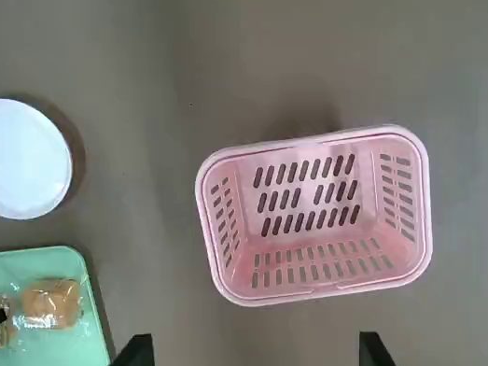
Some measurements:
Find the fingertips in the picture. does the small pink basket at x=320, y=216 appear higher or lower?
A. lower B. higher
B
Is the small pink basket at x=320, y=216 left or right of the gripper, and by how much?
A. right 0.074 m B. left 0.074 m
A
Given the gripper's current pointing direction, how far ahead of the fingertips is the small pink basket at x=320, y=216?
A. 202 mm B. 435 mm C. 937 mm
B
